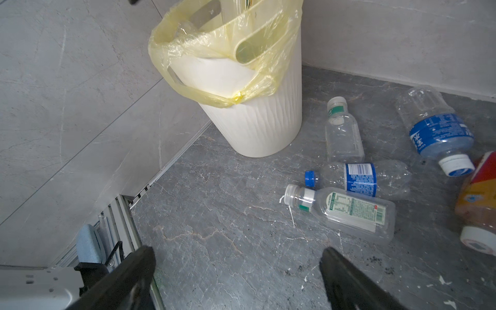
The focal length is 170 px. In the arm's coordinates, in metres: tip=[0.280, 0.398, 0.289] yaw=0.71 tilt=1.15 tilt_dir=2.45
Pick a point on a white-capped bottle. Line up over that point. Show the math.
White-capped bottle: pixel (345, 147)
Going straight down, the gripper lands at: (290, 282)
Gap right in the picture: about 0.145 m
Gap up in the picture: about 0.190 m
Picture right, in the arm's axes = (cos(yaw), sin(yaw)) = (cos(0.71), sin(0.71)) = (0.758, 0.652)
Picture up, in the arm's axes = (-sin(yaw), cos(yaw)) = (-0.652, 0.758)
Move = gap right * picture right + gap up * picture up = 0.145 * (0.758, 0.652) + 0.190 * (-0.652, 0.758) = (-0.014, 0.239) m
Target = tip + move = (0.280, 0.398) + (-0.014, 0.239) = (0.266, 0.637) m
Distance to move = sqrt((-0.014)^2 + 0.239^2) = 0.239 m
Lined up before moving (within 0.02 m)? 0.239 >= 0.02, so no
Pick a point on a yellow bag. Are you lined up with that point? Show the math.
Yellow bag: pixel (221, 45)
Going straight down, the gripper lands at: (290, 282)
Gap right in the picture: about -0.013 m
Gap up in the picture: about 0.221 m
Picture right, in the arm's axes = (cos(yaw), sin(yaw)) = (cos(0.71), sin(0.71)) = (0.758, 0.652)
Picture up, in the arm's axes = (-sin(yaw), cos(yaw)) = (-0.652, 0.758)
Move = gap right * picture right + gap up * picture up = -0.013 * (0.758, 0.652) + 0.221 * (-0.652, 0.758) = (-0.154, 0.159) m
Target = tip + move = (0.280, 0.398) + (-0.154, 0.159) = (0.126, 0.557) m
Distance to move = sqrt((-0.154)^2 + 0.159^2) = 0.221 m
Lined up (within 0.02 m)? 0.221 >= 0.02, so no
